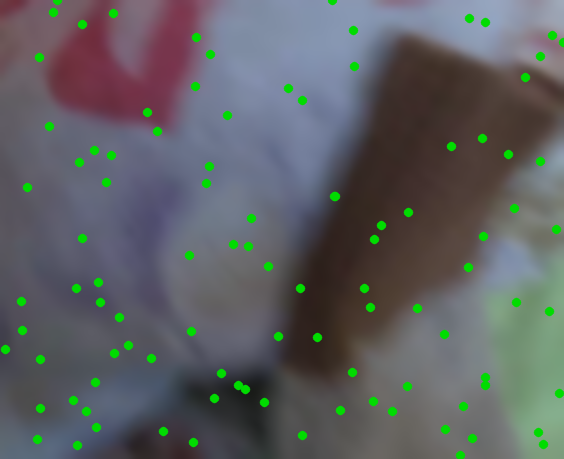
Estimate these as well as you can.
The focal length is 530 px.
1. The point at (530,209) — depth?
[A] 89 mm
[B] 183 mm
[B] 183 mm
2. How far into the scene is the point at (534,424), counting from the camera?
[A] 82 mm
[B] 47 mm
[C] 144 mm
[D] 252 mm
[C] 144 mm
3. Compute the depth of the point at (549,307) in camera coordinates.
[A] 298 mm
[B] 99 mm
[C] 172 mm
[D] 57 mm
[C] 172 mm
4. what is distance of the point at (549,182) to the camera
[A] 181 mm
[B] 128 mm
[A] 181 mm
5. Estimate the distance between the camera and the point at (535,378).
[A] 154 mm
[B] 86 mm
[A] 154 mm
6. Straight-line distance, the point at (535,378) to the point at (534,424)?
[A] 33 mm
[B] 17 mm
[B] 17 mm
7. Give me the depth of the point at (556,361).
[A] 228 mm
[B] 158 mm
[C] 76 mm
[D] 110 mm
[B] 158 mm
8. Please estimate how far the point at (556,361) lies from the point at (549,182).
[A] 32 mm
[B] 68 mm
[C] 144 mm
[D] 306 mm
[B] 68 mm
